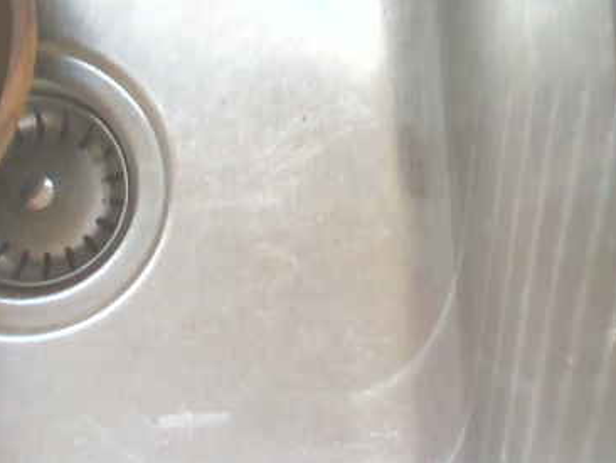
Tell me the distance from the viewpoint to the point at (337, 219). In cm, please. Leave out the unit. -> 36.8
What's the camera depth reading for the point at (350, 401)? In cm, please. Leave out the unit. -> 36.8
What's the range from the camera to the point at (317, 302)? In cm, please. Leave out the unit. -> 36.8
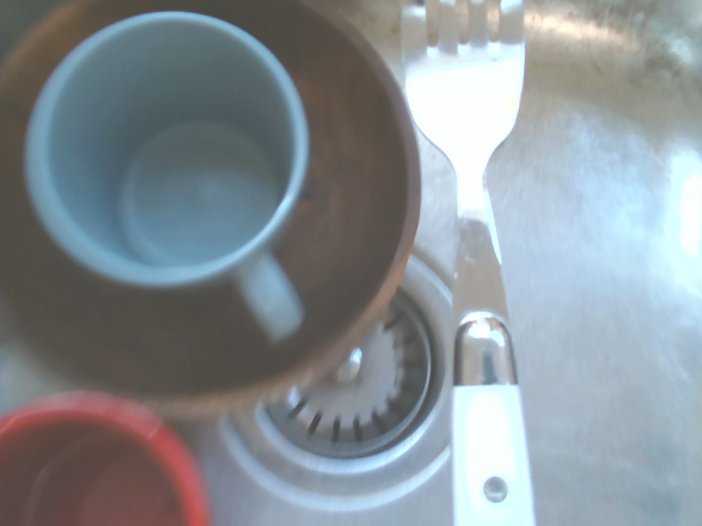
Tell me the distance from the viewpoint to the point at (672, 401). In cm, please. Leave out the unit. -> 28.4
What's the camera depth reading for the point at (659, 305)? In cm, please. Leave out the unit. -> 28.9
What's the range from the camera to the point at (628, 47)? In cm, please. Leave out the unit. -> 30.5
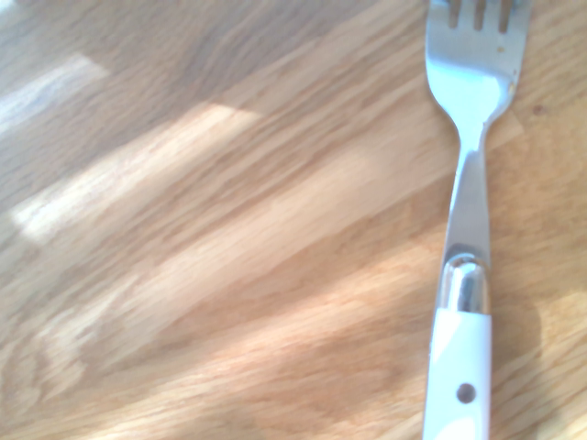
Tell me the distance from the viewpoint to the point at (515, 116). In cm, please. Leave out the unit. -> 14.4
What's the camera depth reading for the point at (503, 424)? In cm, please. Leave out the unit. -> 14.1
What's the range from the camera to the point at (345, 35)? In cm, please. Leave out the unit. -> 14.7
